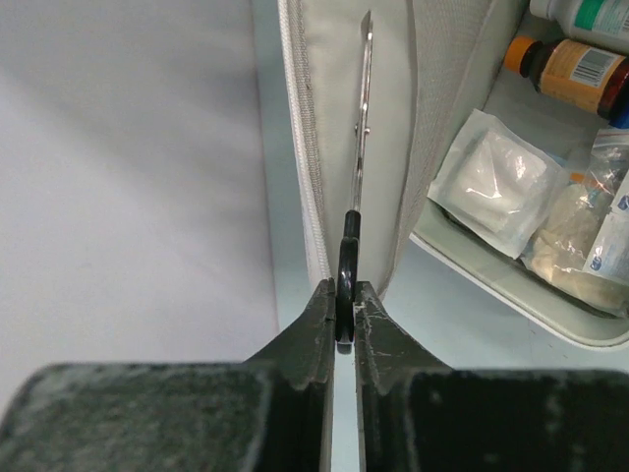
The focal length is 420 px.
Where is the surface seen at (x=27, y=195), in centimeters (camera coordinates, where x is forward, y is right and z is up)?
(46.2, -29.5, 4.2)

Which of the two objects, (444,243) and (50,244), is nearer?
(444,243)

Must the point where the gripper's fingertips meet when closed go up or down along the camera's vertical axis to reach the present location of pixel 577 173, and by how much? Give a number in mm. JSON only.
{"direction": "up", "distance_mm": 69}

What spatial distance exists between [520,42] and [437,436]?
0.40 meters

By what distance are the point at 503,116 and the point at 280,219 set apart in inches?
14.63

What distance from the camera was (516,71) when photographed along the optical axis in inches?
13.77

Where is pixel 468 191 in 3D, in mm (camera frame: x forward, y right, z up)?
(380, 142, 41)

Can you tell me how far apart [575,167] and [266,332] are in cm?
49.0

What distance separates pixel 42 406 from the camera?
34mm

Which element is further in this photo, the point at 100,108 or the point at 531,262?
the point at 100,108

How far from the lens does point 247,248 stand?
0.65 meters

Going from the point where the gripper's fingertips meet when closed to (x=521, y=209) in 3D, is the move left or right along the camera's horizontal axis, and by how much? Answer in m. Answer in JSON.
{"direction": "right", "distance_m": 0.167}

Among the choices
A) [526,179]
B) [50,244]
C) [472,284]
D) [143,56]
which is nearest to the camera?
[526,179]

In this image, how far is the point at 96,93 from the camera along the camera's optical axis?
51.1cm

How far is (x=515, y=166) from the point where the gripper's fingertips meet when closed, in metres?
0.27

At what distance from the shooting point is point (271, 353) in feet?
0.28

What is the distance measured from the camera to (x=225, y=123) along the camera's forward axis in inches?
24.75

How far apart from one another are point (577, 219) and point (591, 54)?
0.411ft

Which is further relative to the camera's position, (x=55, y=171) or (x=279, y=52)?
(x=279, y=52)

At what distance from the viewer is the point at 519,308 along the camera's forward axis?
31.8 cm

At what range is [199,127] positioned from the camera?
0.60 meters

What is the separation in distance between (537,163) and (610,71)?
8.3cm

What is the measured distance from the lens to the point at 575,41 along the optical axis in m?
0.32

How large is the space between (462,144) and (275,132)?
1.091 feet

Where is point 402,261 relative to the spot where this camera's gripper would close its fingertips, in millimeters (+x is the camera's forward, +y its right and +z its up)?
(346, 93, -11)

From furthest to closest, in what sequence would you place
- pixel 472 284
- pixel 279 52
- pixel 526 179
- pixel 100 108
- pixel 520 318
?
pixel 279 52, pixel 100 108, pixel 472 284, pixel 520 318, pixel 526 179

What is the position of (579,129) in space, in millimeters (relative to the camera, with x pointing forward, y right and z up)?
(322, 214, 86)
